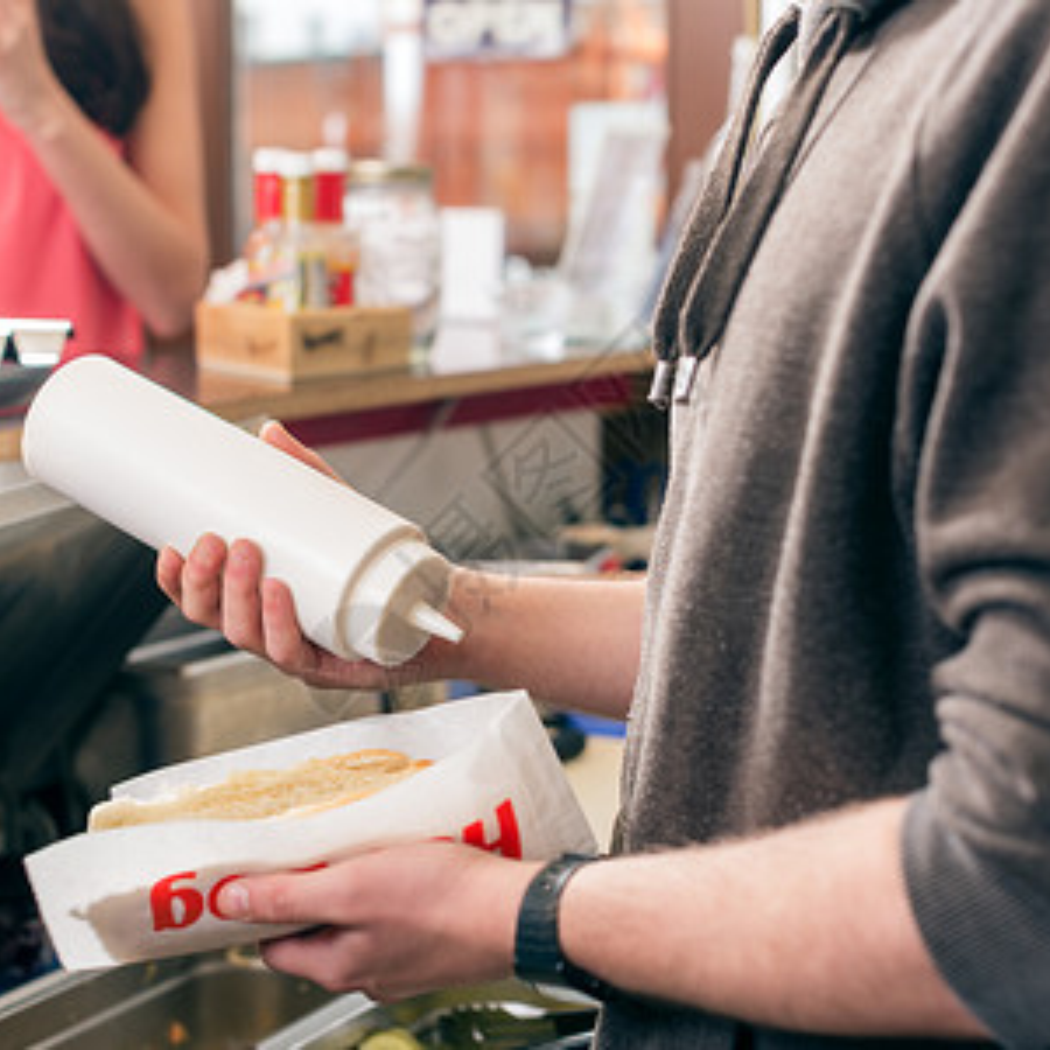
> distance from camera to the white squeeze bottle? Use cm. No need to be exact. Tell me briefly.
I'd say 115 cm.
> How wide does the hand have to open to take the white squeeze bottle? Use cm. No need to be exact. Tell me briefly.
Looks like 6 cm.
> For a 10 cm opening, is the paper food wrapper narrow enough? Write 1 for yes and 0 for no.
1
